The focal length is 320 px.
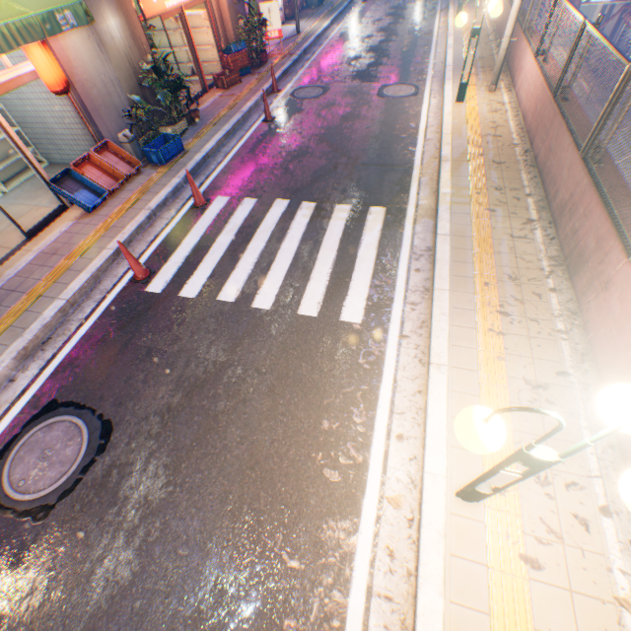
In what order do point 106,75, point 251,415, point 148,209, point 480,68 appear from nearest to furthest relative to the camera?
point 251,415
point 148,209
point 106,75
point 480,68

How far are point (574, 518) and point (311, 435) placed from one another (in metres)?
2.79

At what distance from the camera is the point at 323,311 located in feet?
17.2

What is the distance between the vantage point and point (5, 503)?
3846 millimetres

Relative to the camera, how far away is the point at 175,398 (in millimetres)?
4500

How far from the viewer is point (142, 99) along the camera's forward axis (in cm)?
909

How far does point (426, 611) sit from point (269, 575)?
1.50m

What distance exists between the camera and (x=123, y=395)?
15.1 feet

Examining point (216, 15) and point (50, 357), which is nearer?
point (50, 357)

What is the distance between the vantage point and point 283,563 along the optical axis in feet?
10.6

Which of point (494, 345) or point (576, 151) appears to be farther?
point (576, 151)

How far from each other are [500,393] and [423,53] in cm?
1537

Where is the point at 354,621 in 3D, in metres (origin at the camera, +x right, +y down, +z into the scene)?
(0.36, 2.84, 2.93)

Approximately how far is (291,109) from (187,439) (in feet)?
35.9

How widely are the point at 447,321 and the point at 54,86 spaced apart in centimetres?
910

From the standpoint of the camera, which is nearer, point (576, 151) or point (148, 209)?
point (576, 151)

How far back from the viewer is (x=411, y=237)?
6.18 meters

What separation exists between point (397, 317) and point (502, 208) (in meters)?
3.33

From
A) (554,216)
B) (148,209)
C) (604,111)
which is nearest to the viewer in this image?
(604,111)

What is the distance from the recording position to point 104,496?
3.79 m

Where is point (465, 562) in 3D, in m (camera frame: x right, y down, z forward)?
(1.41, 2.31, 2.96)

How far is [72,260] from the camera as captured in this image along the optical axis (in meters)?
6.35

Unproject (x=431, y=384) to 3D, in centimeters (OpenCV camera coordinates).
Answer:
(149, 88, 406)
